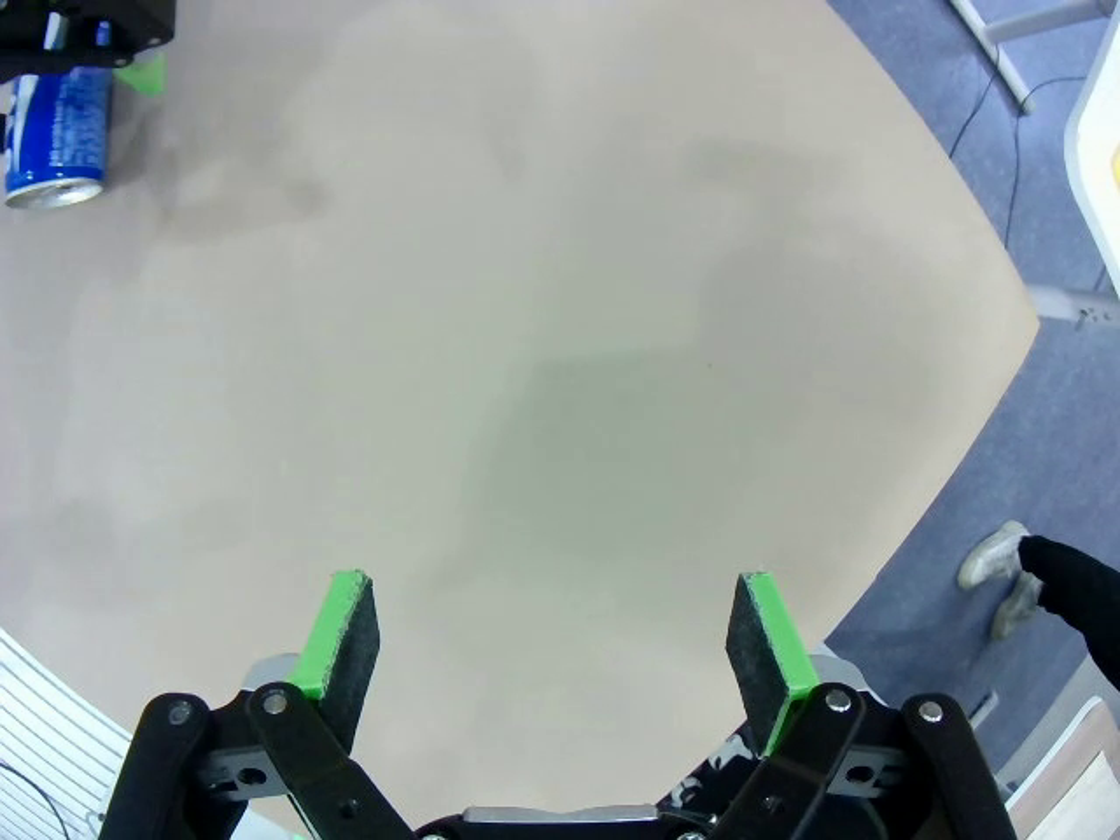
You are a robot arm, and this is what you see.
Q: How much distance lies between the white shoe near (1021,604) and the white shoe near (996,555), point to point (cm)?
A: 29.1
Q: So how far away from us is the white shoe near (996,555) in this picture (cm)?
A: 143.7
